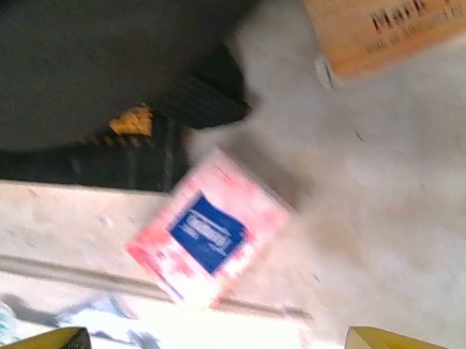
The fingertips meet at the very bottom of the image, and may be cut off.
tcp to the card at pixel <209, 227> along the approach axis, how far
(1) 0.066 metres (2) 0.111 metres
2
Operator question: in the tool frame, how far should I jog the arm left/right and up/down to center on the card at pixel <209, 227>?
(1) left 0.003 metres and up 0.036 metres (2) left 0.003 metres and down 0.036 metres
2
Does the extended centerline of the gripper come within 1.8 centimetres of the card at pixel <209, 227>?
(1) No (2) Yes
1
